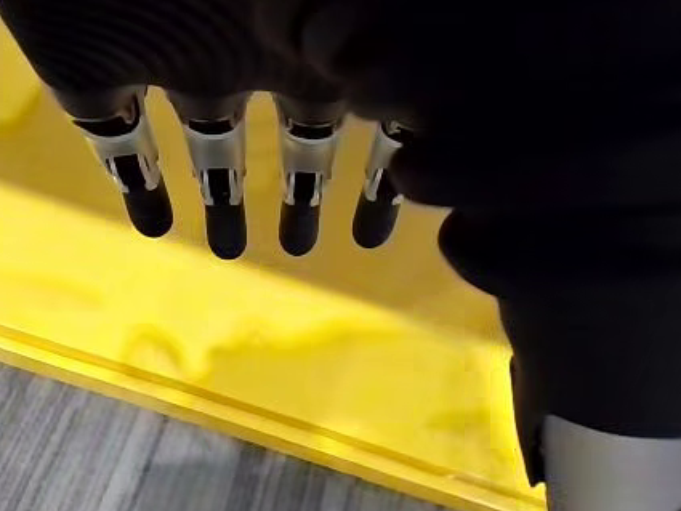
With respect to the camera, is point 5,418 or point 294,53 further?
point 5,418

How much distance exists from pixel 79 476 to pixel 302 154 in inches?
20.29

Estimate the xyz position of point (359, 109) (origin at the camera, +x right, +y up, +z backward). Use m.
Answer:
(0.003, 0.022, -0.079)

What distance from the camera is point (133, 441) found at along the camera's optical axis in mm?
518

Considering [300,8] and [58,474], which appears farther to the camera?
[58,474]

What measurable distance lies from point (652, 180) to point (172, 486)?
55.5cm

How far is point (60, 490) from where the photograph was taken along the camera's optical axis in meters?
0.484

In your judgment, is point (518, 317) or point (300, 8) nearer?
point (300, 8)

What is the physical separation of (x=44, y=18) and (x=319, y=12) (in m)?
0.042

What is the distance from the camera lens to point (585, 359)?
9.4 centimetres

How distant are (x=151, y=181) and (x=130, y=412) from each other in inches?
18.57

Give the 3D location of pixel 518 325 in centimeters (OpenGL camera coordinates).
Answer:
(3.6, -1.5, -9.9)

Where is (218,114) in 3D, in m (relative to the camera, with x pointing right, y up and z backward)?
(-0.025, 0.028, -0.101)

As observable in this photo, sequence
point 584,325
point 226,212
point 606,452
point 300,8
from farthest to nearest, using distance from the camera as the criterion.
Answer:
point 226,212 > point 606,452 > point 584,325 > point 300,8

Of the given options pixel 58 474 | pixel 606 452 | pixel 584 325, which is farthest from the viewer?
pixel 58 474

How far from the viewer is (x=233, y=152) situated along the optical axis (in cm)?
14.3

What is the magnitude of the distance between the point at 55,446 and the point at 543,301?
58.2 cm

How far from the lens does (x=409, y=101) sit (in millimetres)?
70

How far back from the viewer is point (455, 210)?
0.084m

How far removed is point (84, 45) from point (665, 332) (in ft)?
0.378

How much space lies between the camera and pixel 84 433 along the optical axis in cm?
51.5

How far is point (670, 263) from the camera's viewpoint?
0.086 m

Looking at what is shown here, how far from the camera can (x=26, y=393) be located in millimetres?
523
